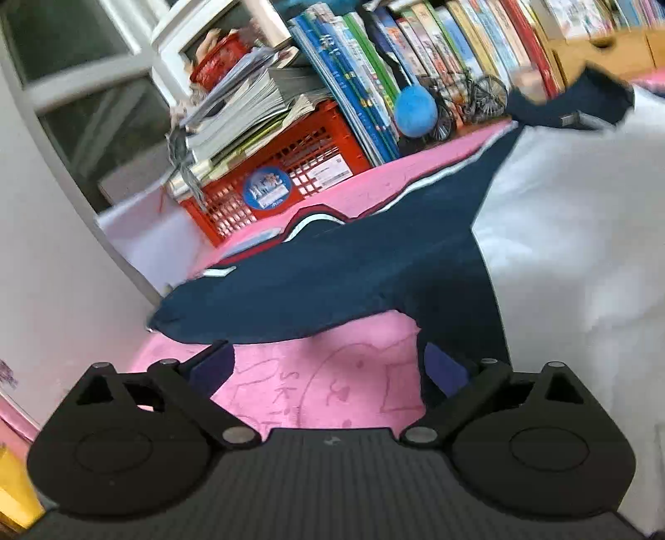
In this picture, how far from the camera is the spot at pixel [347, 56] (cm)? 39.1 centimeters.
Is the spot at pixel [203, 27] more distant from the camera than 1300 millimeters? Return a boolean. False
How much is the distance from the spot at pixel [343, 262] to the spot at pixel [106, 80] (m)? 0.698 meters.
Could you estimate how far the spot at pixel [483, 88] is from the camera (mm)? 391 millimeters.
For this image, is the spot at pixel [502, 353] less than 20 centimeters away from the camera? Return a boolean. True
